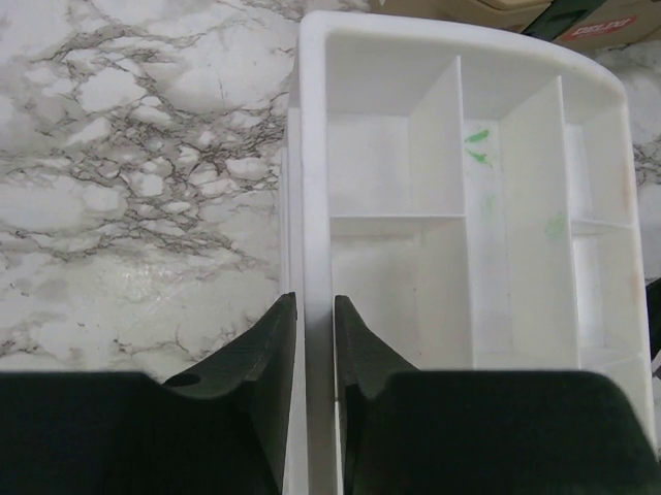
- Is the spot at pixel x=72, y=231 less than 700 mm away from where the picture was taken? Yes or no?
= yes
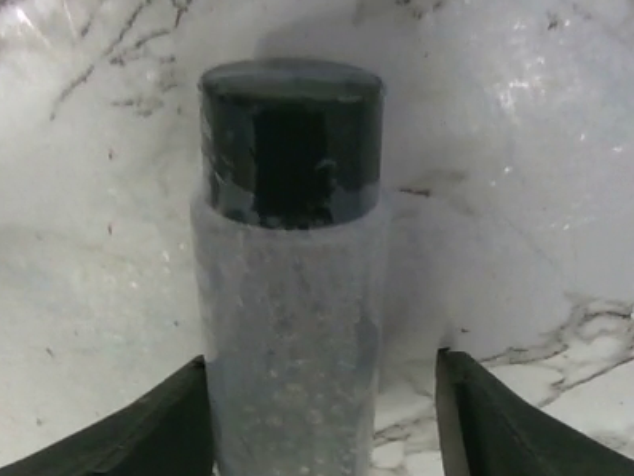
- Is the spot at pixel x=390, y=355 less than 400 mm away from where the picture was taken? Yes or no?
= yes
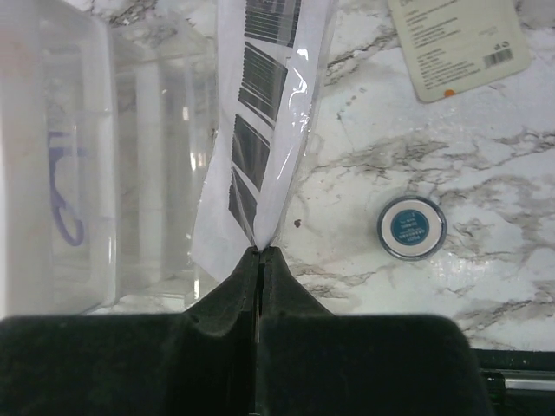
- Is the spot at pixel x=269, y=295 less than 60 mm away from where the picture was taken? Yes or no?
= no
